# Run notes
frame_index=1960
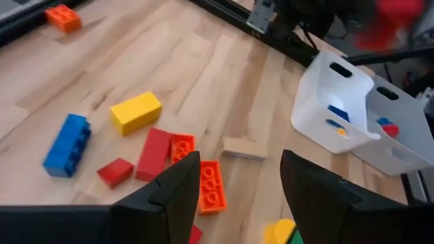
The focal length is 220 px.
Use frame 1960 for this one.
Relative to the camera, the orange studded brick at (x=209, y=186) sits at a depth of 0.28 meters.
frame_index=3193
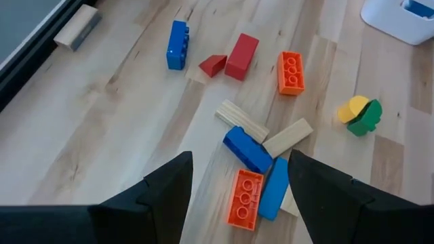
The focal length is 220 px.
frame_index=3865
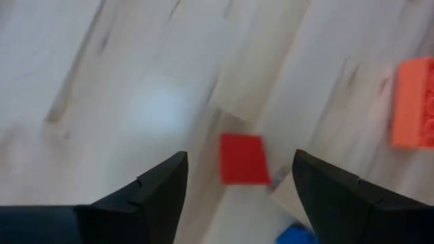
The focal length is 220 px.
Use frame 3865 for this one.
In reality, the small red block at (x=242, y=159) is 0.03 meters wide.
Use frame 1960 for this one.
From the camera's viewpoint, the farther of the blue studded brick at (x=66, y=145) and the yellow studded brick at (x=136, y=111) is the yellow studded brick.
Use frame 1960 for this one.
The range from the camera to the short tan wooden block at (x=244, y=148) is 0.34 meters.
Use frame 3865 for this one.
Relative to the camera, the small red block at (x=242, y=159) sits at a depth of 0.15 meters.
